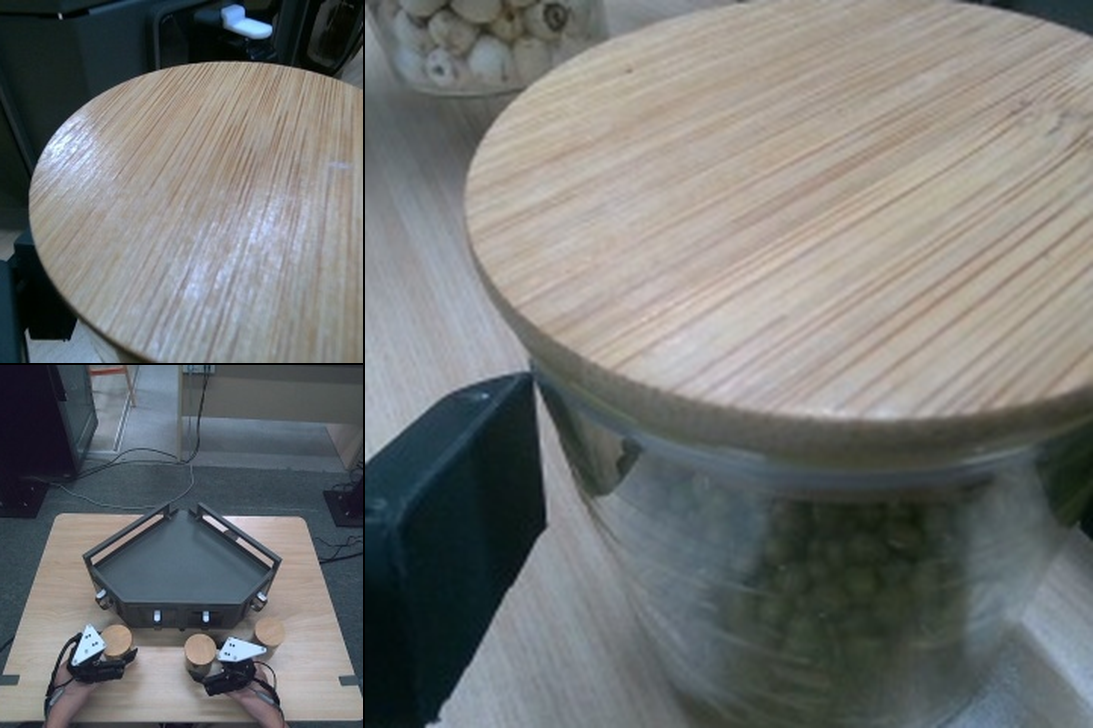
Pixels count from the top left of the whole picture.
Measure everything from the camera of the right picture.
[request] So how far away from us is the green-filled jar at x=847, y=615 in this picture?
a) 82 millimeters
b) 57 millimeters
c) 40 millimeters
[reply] a
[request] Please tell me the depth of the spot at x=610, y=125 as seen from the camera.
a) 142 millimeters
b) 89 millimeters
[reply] b
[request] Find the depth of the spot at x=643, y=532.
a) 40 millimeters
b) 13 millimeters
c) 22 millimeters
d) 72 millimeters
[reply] d
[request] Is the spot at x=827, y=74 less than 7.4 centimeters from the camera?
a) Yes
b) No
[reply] b
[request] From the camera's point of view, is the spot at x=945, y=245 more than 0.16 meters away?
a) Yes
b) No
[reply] b
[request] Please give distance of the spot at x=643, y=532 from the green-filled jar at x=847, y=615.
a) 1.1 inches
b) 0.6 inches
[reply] a
